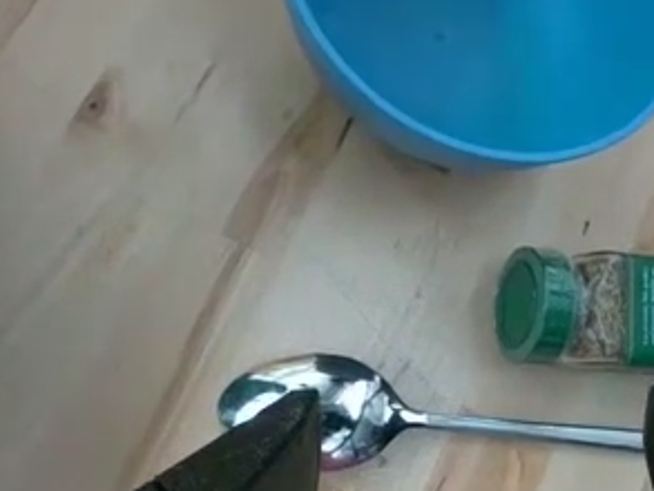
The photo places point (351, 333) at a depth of 0.274 m.
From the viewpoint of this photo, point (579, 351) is 0.251 m away.
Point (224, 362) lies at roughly 0.265 m from the camera.
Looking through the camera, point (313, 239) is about 0.279 m away.
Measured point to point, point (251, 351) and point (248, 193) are 0.059 m apart.
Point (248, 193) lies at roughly 0.278 m from the camera.
